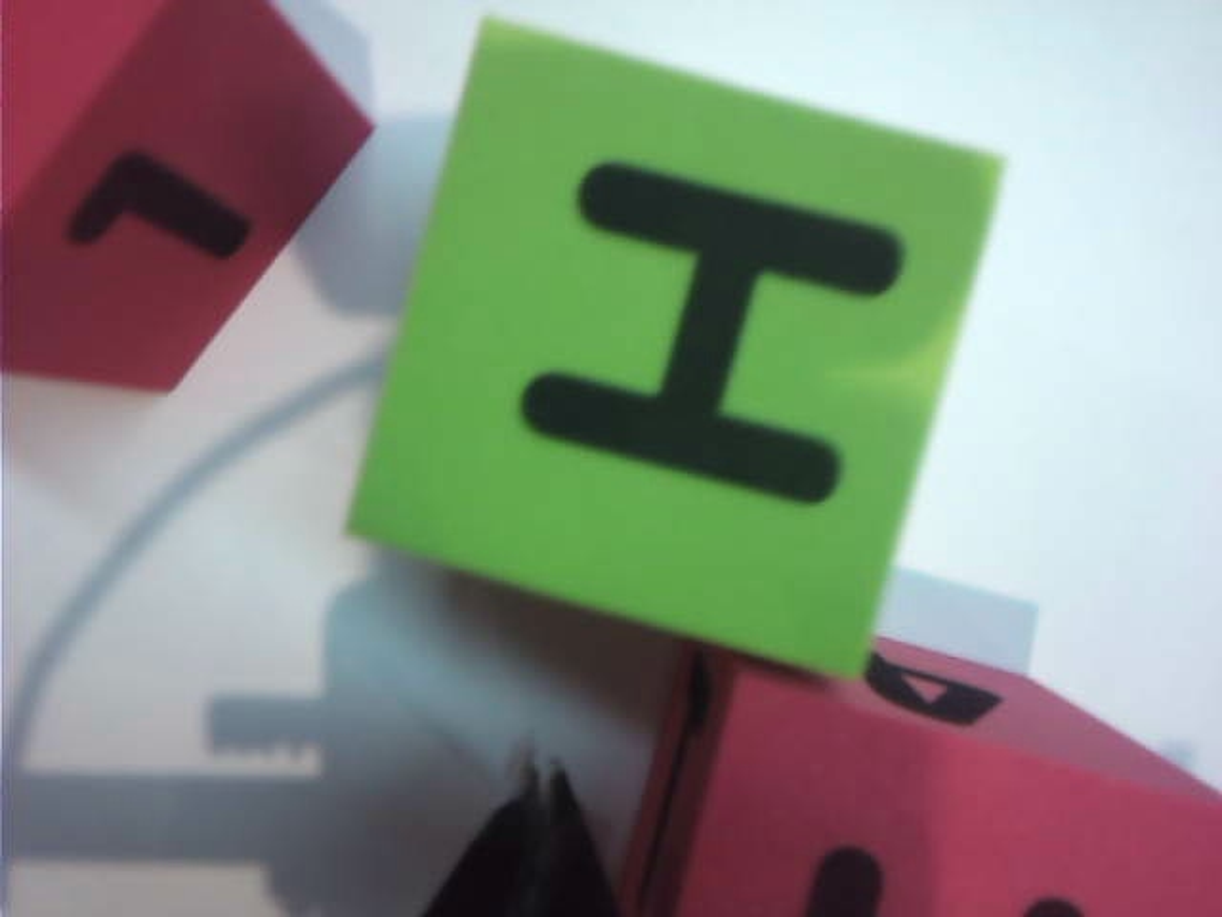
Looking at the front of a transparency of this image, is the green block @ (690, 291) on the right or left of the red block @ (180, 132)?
Right.
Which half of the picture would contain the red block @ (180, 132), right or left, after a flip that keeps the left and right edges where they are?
Left.
